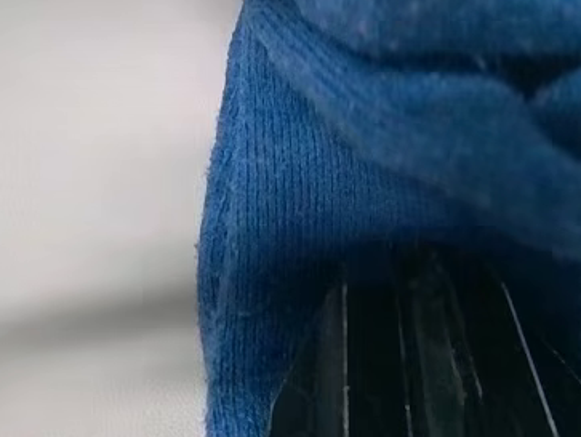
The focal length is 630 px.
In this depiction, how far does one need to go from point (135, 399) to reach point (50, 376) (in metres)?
0.012

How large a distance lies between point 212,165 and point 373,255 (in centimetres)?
2.8

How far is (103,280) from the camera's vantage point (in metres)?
0.095

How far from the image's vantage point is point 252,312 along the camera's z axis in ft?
0.295

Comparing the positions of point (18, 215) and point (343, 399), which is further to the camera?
point (18, 215)

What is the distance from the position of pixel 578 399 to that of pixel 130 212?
0.068 meters

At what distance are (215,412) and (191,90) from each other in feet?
0.162

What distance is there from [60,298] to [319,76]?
0.163 ft

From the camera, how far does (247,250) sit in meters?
0.091

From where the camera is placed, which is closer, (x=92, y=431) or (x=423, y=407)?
(x=423, y=407)

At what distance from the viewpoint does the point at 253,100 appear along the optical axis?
0.304 feet

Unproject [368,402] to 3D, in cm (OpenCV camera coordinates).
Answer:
(0.8, 1.8, 6.1)

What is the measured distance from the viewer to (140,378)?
9.0 cm

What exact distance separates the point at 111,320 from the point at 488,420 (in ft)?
0.185

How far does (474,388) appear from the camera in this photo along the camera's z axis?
2.41 inches

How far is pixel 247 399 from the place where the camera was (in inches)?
3.45

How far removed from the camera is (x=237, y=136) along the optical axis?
0.308 ft

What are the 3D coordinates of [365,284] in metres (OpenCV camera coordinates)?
(0.010, 0.008, 0.081)

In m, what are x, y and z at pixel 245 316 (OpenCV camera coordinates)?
(-0.006, 0.014, 0.090)

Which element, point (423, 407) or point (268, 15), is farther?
point (268, 15)

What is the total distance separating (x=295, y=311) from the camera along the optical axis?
0.292 ft
